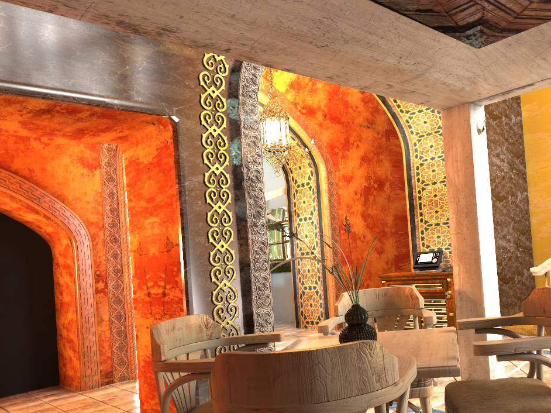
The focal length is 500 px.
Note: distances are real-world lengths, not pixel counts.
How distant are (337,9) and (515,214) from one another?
6.81 metres

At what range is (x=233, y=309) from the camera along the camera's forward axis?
4579 mm

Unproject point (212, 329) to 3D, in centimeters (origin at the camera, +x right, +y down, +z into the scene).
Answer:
(-36, 75, 314)

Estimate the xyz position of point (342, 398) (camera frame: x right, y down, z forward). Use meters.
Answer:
(0.21, 0.60, 1.51)

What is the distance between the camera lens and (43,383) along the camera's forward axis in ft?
24.4

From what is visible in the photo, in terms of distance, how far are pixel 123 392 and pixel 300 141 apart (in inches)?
206

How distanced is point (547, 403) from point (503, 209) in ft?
20.1

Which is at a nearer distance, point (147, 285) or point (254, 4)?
point (254, 4)

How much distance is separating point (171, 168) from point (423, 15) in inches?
109

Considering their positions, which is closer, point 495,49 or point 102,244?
point 495,49

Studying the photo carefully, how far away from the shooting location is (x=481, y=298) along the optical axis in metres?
3.33

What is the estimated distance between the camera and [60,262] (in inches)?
292

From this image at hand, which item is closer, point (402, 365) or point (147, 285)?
point (402, 365)

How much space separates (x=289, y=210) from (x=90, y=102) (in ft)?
21.6

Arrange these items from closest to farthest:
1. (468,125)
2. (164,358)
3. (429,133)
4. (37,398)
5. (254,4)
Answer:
1. (254,4)
2. (164,358)
3. (468,125)
4. (37,398)
5. (429,133)

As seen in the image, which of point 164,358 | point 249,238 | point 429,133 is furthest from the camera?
point 429,133

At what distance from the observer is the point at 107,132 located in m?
4.94

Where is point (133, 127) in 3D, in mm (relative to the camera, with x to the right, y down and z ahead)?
(-1215, -679, 4807)

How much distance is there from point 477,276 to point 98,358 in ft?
17.6

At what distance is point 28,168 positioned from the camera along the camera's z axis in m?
6.93

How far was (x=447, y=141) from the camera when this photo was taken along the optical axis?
3.60 metres

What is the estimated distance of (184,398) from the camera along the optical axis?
2906 millimetres

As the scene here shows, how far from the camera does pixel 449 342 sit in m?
2.40
